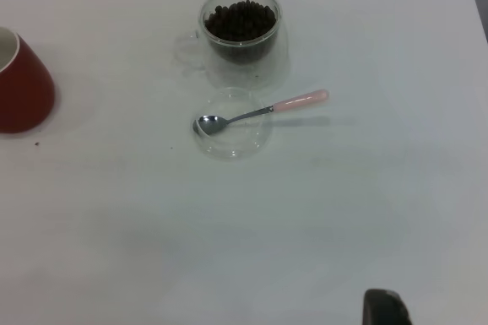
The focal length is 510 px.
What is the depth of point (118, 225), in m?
0.51
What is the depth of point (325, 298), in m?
0.47
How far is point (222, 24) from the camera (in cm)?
55.4
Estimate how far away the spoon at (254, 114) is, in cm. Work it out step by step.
Real size ≈ 15.1 cm
Edges: (192, 128), (327, 98)
Size in the image = √((327 - 192)² + (128 - 98)²) = 138 px
Distance from the camera = focal length · real size / size in the image = 510 · 15.1 / 138 = 55.8 cm
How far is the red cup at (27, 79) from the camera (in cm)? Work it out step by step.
Real size ≈ 8.9 cm
Edges: (27, 45), (27, 129)
Size in the image = 129 - 45 = 84 px
Distance from the camera = focal length · real size / size in the image = 510 · 8.9 / 84 = 54.0 cm
